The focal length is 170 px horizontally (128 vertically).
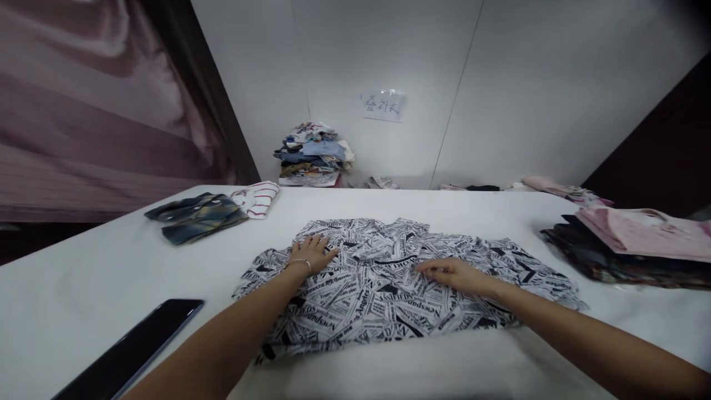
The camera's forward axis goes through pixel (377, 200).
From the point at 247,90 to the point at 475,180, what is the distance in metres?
2.024

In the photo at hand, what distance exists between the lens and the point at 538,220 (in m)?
0.690

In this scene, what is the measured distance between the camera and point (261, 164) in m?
1.487

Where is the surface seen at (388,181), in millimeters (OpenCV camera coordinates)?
(100, -223, 1553)

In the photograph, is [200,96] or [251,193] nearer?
[251,193]

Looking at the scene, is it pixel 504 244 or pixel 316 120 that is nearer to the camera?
pixel 504 244

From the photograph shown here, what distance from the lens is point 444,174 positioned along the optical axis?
159.5cm

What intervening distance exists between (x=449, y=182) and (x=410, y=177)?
1.353 feet

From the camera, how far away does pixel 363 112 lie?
122.5 centimetres

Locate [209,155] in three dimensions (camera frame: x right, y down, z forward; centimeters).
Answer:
(-130.0, -46.3, 134.0)

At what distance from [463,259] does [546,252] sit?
0.942 feet

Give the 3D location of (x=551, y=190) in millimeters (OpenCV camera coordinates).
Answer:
(1687, -128, 1669)

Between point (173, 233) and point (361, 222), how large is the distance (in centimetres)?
52.7

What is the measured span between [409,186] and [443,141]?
56.3 cm

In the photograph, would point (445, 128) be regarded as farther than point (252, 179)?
No

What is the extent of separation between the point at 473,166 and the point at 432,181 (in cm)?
40.9

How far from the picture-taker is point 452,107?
48.59 inches

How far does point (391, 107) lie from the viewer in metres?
1.228

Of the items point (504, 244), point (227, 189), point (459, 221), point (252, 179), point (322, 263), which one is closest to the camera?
point (322, 263)

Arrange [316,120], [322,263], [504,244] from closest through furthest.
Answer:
[322,263] → [504,244] → [316,120]

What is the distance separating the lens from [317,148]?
108.2cm

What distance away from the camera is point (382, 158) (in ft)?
4.818

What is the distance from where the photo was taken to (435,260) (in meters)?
0.352
